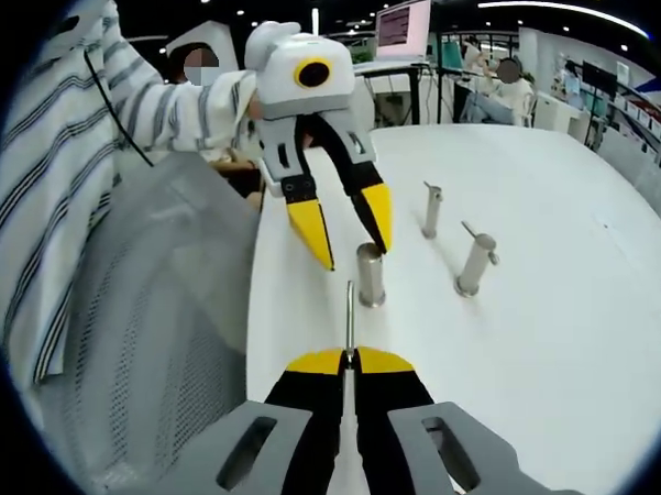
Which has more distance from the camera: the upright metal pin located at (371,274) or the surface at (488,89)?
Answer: The surface at (488,89).
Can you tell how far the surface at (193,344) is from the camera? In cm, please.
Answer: 18.5cm.
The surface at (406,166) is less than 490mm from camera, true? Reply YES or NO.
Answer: YES.
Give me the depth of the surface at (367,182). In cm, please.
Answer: 16.2cm.
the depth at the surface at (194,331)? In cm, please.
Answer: 19.4cm.
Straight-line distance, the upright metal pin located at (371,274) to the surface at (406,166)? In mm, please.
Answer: 281mm.
